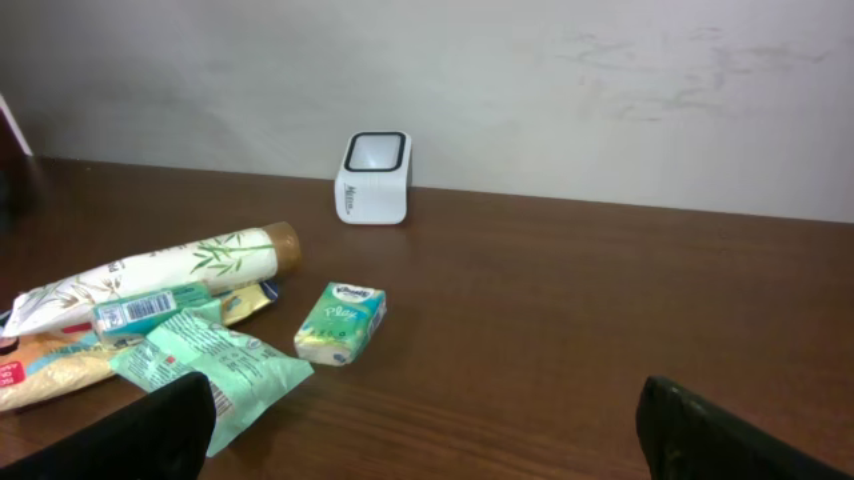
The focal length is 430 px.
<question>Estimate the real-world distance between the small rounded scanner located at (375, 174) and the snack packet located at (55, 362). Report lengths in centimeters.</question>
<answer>About 35.0 cm, straight-line.</answer>
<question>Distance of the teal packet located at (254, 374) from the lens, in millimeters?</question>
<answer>I'd say 292 mm.</answer>
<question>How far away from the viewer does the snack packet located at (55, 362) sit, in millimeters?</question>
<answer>The snack packet located at (55, 362) sits about 306 mm away.</answer>
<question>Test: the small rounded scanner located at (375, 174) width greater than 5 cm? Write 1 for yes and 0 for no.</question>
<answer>1</answer>
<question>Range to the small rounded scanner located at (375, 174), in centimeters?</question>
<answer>The depth is 53.5 cm.</answer>
